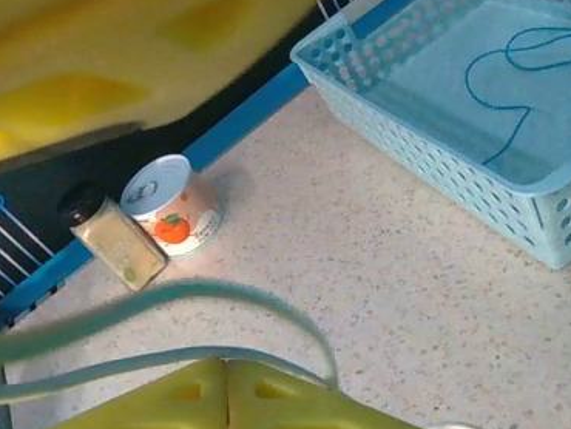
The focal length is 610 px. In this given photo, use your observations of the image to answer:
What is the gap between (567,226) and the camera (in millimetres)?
355

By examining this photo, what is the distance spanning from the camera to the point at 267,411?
0.076 meters

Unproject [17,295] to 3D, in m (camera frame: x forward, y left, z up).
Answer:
(0.665, 0.304, -0.093)

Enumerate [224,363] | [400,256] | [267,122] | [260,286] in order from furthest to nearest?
[267,122], [260,286], [400,256], [224,363]

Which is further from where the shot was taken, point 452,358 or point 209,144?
point 209,144

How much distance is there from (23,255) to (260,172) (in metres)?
0.297

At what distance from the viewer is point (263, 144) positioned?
0.616m

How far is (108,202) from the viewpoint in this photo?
19.83 inches

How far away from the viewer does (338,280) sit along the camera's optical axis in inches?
17.88

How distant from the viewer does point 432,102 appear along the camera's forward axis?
1.738ft

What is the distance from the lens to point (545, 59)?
49.9 cm

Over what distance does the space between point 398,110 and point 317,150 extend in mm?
82

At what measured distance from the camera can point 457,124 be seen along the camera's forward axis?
49.8cm

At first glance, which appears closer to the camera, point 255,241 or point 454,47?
point 255,241

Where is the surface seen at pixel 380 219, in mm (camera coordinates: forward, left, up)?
(476, -72, -3)

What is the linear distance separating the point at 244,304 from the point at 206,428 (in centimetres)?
41.2

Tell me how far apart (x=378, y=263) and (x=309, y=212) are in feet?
0.298
